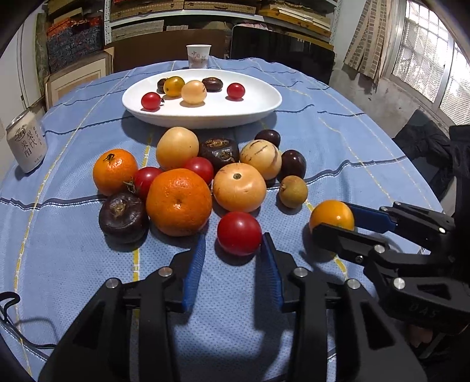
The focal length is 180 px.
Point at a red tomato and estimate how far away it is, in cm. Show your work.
Position in the image: (238, 231)
Edges: (217, 233), (261, 233)
Span in pixels = 261 - 217 = 44 px
Real span ≈ 2.9 cm
Distance = focal length × real span / span in pixels = 180 × 2.9 / 44 = 11.9 cm
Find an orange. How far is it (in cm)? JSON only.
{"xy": [178, 204], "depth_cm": 10.7}
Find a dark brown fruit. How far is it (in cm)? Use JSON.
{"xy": [123, 219], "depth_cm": 11.0}
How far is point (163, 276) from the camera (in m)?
0.072
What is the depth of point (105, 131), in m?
0.210
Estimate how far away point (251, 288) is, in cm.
11.1
